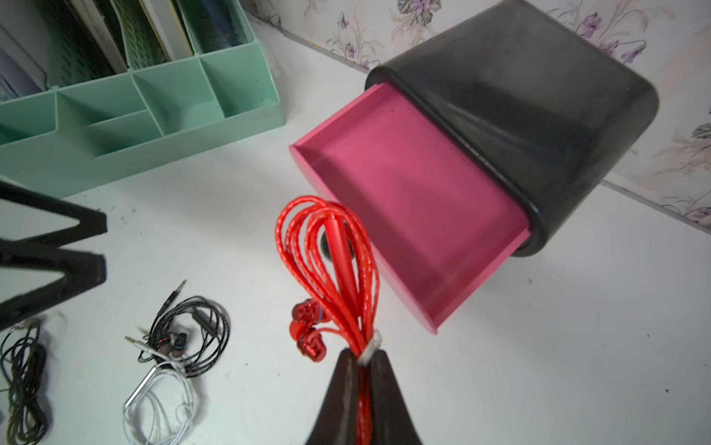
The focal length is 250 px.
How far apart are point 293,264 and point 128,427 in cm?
29.3

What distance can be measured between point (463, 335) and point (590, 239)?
0.248 meters

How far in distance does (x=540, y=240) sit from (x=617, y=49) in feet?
1.096

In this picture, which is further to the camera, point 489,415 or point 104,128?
point 104,128

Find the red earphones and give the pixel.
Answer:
[341, 261]

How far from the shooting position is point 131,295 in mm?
292

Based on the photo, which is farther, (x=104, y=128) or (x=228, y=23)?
(x=228, y=23)

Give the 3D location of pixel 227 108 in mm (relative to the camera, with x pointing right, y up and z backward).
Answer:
(-207, 167, -396)

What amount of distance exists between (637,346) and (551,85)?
1.094 feet

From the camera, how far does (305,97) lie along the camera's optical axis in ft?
1.416

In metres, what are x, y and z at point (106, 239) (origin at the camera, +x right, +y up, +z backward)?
(-0.318, -0.022, -0.315)

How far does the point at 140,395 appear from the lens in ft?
0.828

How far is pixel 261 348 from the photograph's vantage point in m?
0.281

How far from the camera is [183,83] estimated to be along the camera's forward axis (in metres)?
0.343

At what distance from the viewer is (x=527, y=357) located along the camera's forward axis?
0.298m

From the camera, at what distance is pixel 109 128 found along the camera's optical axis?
12.43 inches

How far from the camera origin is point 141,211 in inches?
13.09

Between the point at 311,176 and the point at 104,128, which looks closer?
the point at 311,176
